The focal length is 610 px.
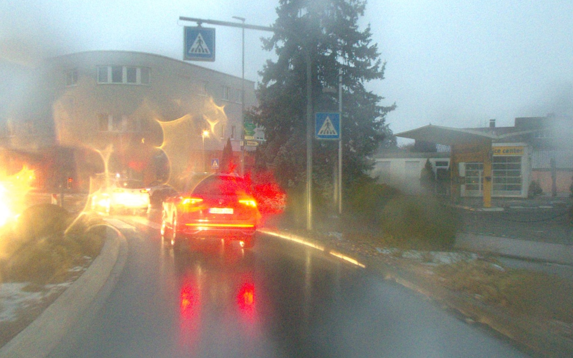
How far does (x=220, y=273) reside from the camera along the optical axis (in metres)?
12.4

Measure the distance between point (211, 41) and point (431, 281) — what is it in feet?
32.5

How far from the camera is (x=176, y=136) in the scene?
164ft

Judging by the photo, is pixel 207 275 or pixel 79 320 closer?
pixel 79 320

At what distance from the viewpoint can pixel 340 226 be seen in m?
17.8

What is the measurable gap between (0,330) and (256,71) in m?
26.7

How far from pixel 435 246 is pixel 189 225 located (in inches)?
233

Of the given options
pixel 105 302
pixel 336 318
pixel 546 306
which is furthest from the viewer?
pixel 336 318

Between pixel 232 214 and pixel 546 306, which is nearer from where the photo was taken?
pixel 546 306

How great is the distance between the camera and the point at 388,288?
8.96 m

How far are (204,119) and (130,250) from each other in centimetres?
4176

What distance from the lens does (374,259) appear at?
11053 millimetres

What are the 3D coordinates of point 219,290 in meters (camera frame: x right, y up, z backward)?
(-1.39, -2.18, -12.43)

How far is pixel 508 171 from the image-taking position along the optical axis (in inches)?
1798

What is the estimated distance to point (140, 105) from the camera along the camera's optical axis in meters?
46.9

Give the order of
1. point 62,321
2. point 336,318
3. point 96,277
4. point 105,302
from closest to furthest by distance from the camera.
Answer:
point 62,321 < point 105,302 < point 96,277 < point 336,318

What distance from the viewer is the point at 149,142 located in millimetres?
44862

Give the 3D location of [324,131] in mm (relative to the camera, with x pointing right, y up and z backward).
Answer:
(1127, 1311, -17723)

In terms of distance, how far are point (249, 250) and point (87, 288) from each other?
16.5 feet

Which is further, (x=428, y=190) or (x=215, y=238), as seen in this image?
(x=428, y=190)

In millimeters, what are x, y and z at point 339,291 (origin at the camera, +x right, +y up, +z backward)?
(1528, -3106, -17545)

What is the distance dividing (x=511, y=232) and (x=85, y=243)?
43.7 feet

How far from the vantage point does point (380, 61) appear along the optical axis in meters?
30.7
